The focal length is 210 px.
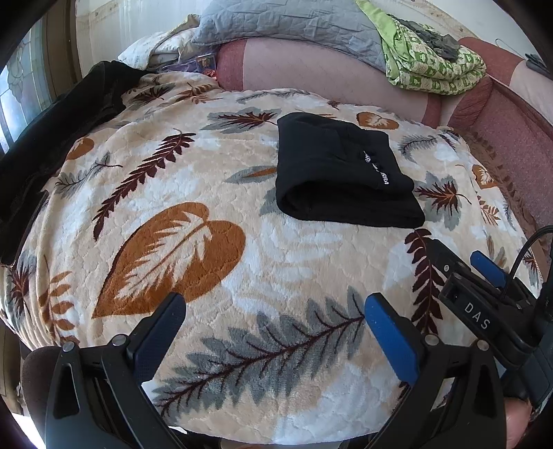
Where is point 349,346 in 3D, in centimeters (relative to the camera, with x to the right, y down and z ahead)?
(6.0, 9.3, 14.6)

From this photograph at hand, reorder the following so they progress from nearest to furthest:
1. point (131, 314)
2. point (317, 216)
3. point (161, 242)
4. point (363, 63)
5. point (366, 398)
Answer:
point (366, 398)
point (131, 314)
point (161, 242)
point (317, 216)
point (363, 63)

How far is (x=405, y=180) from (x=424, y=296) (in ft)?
0.467

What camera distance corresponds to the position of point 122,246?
0.178m

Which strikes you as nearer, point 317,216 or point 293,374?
point 293,374

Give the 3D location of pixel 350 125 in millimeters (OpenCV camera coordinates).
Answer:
(114, -162, 280)

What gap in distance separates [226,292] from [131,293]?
3.53 inches

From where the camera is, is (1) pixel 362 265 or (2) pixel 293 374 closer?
(2) pixel 293 374

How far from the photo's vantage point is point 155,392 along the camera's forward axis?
0.113 meters

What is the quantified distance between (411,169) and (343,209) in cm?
21.8

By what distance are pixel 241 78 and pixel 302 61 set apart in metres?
0.193

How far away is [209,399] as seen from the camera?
0.389 feet

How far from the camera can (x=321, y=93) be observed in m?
0.542

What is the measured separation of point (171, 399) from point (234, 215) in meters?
0.188

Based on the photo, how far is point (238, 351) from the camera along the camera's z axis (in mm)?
140

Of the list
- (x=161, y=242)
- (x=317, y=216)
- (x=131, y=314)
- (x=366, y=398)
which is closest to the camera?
(x=366, y=398)

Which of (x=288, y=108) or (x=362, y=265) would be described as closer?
(x=362, y=265)

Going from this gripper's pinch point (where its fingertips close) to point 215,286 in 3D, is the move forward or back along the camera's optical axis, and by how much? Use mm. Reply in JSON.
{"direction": "forward", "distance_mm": 38}

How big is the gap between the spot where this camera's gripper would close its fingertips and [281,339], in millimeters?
52

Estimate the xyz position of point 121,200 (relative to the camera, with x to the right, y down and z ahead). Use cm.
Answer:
(-19.5, -3.9, 21.5)

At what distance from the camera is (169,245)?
0.612ft

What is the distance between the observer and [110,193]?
8.57 inches

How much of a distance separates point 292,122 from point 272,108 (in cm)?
19.1

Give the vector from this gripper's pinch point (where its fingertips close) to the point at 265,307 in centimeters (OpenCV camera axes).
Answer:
(-0.8, 2.6, 3.1)

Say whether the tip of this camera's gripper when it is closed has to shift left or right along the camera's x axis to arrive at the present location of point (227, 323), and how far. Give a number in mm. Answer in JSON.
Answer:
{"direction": "left", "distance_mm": 37}

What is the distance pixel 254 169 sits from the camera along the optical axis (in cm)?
27.1

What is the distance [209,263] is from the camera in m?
0.181
